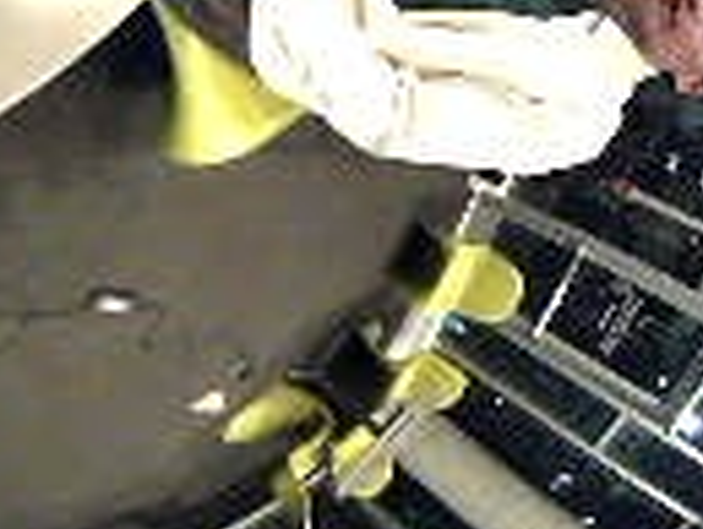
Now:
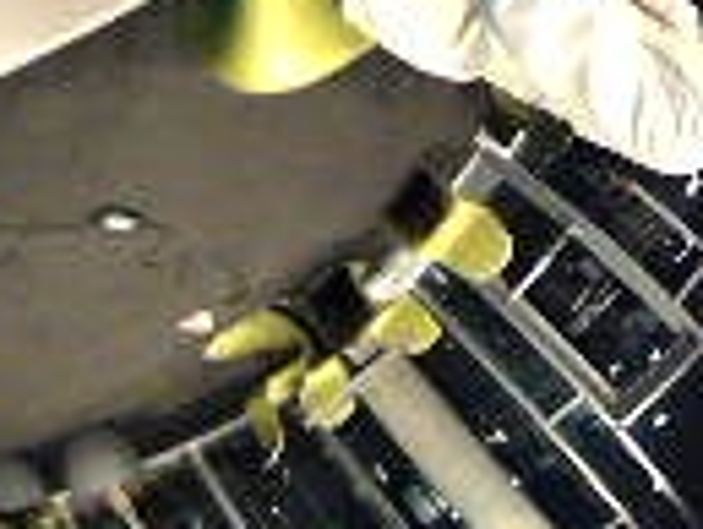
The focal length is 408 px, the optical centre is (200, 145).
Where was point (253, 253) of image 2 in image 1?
[257, 326]
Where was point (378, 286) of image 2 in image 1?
[399, 348]
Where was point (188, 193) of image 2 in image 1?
[178, 271]
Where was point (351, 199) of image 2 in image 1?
[350, 261]
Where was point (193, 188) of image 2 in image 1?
[183, 266]
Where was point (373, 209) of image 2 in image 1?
[375, 269]
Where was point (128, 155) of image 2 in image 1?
[115, 238]
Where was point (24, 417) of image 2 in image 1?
[42, 507]
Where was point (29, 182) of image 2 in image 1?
[26, 269]
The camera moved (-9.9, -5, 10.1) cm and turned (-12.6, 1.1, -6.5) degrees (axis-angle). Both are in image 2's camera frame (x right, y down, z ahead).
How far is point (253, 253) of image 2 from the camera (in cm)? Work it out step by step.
In image 1: (257, 326)
Lens distortion: too large to triangulate
Depth by eye ≈ 195.7 cm
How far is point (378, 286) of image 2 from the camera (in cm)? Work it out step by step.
In image 1: (399, 348)
Lens distortion: too large to triangulate
Depth by eye ≈ 320.7 cm
